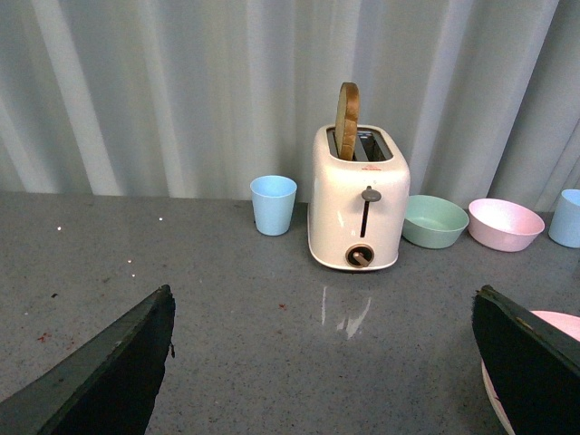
In this image, the depth of the spot at pixel (x=188, y=274) is roughly 53 cm.
The range from the camera to the spot at pixel (x=575, y=149) is 65 cm.
The camera depth at the spot at pixel (x=107, y=58) is 61 cm.
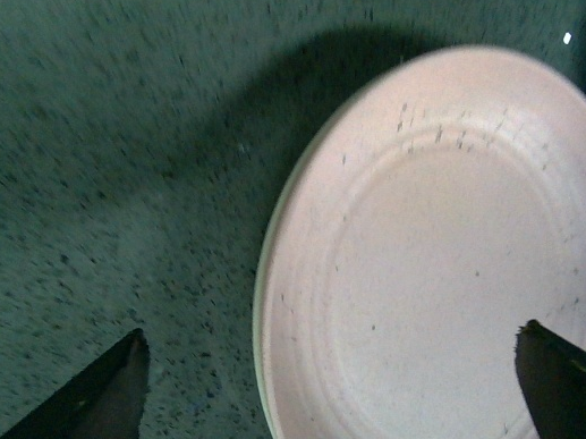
In this image, the depth of the spot at pixel (x=83, y=352) is roughly 16 cm.
The range from the camera to the spot at pixel (x=435, y=42) is 23 cm.
The camera depth at the cream-white round plate seen at (x=263, y=307) is 15 cm.
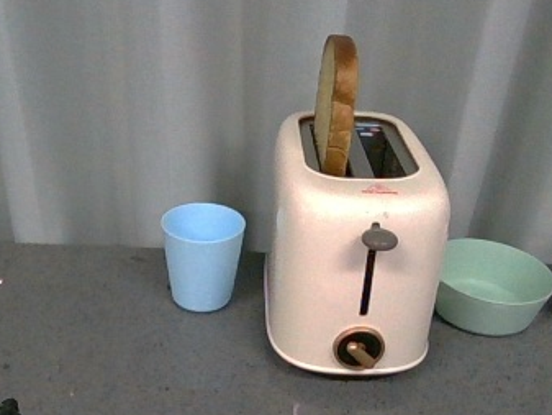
In this image, the depth of the spot at pixel (x=310, y=7) is roughly 63 cm.
The range from the camera to the spot at pixel (x=384, y=287) is 49 cm.
The camera depth at the spot at pixel (x=238, y=105) is 69 cm.
